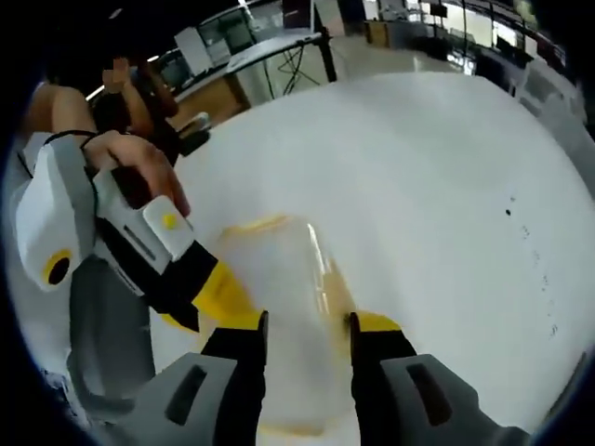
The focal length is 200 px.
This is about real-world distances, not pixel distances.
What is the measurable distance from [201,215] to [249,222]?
0.346ft

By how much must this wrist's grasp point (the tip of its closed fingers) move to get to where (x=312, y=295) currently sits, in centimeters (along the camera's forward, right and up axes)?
(6.7, -0.4, -1.7)

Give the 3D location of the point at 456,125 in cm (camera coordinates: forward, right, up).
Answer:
(25.9, 28.8, 19.3)

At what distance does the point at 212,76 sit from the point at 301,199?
1.75m

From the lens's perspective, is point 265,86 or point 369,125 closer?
point 369,125

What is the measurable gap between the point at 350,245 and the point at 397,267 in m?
0.06

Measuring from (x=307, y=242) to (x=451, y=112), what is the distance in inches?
15.93

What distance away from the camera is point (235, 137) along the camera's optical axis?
15.47 inches

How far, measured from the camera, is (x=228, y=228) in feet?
0.87

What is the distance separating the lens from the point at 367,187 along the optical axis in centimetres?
24.1

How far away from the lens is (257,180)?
297mm

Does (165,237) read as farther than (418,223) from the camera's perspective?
No

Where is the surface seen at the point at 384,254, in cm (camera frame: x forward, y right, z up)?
(19.6, 8.3, -3.0)

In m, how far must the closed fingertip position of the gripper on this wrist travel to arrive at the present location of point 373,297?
0.08

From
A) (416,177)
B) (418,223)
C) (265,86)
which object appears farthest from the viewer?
(265,86)

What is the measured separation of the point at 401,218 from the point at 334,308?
0.409ft

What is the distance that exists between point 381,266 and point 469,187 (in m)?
0.18

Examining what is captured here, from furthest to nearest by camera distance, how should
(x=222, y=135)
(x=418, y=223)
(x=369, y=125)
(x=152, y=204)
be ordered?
1. (x=222, y=135)
2. (x=369, y=125)
3. (x=418, y=223)
4. (x=152, y=204)

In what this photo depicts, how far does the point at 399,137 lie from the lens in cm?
27.2

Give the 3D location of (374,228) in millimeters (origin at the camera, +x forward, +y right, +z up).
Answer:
(213, 76, -2)

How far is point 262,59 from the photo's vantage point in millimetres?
360

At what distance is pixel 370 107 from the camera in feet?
1.09

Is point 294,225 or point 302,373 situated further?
point 294,225

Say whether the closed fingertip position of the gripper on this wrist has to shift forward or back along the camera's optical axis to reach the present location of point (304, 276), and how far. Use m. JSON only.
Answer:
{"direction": "forward", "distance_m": 0.079}

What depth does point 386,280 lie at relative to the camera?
182 millimetres

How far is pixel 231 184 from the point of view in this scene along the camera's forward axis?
311mm

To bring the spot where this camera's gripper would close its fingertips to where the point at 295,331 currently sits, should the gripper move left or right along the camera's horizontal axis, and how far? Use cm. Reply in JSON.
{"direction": "left", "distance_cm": 2.2}
